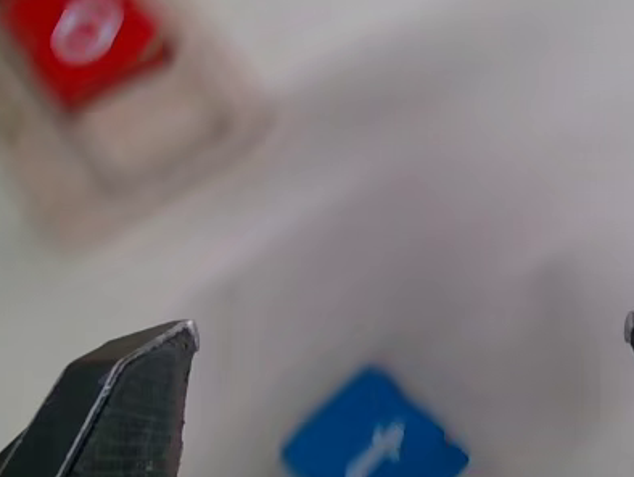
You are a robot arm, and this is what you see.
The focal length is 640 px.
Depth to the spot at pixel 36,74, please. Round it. 0.16 meters
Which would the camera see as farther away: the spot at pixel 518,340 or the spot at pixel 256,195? the spot at pixel 256,195
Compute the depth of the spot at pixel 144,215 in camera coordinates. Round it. 0.16 meters
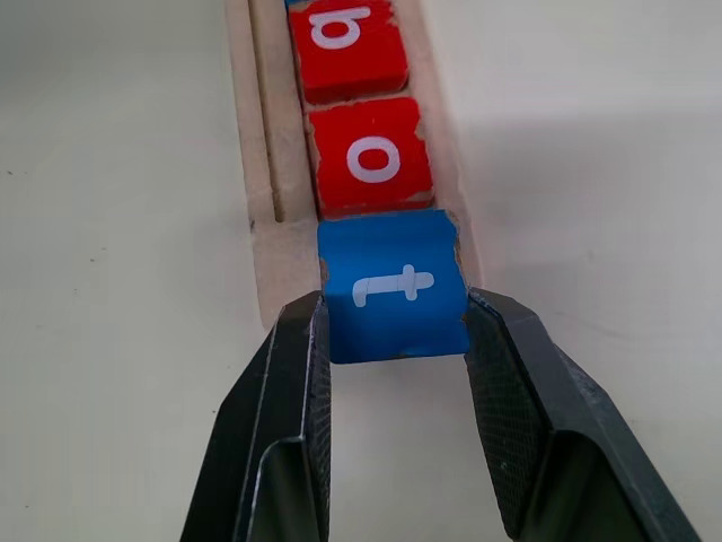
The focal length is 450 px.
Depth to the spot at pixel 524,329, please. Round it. 0.07 meters
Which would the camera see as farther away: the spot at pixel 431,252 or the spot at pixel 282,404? the spot at pixel 431,252
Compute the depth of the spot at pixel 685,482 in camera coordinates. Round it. 0.11 meters
